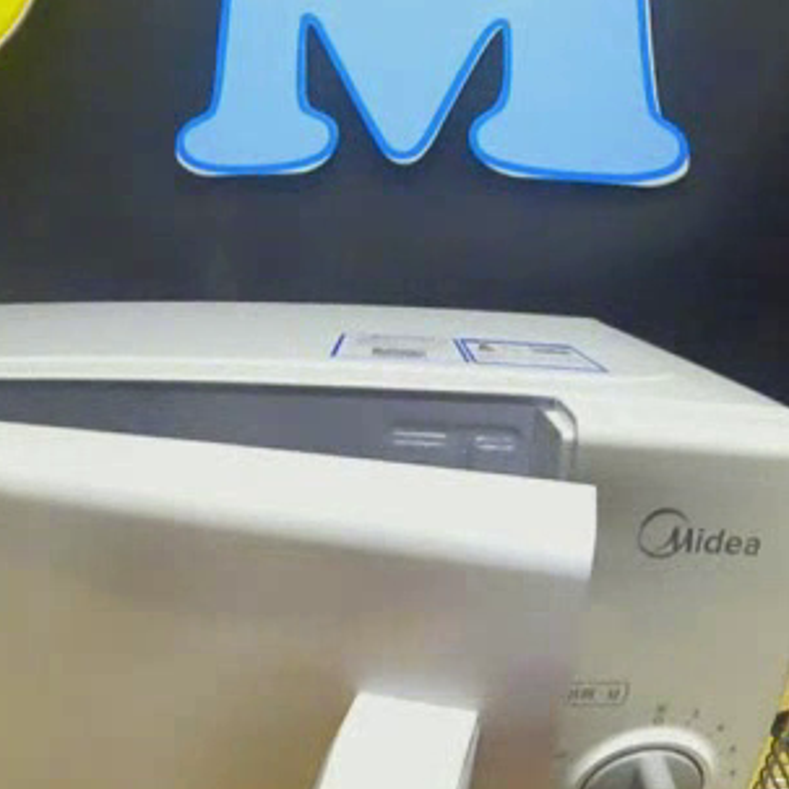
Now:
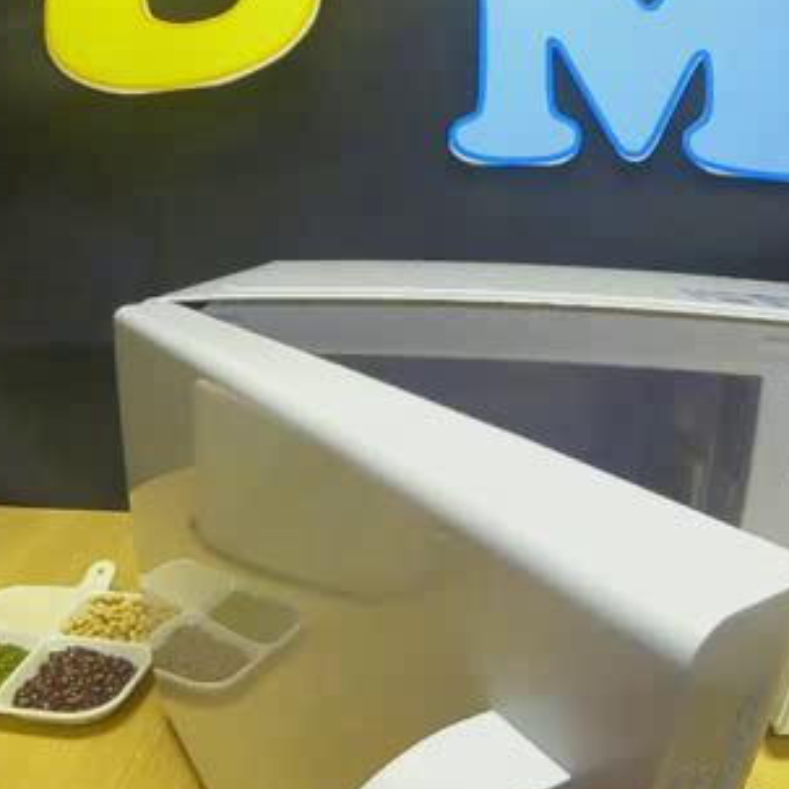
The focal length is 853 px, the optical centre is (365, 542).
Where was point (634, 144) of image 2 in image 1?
[404, 141]
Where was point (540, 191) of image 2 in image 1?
[282, 206]
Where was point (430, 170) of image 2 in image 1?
[156, 185]
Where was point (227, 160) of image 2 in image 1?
out of view
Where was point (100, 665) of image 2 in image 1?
out of view
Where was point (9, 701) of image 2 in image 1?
out of view
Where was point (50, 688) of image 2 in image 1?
out of view
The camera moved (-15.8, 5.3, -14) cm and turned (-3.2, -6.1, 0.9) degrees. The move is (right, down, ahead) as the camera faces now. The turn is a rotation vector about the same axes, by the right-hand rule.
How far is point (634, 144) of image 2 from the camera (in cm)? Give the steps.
Same point in image 1: (404, 141)
Lens distortion: too large to triangulate
Depth ≈ 63.1 cm
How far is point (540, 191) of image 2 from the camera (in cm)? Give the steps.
Same point in image 1: (282, 206)
Lens distortion: too large to triangulate
Depth ≈ 66.9 cm
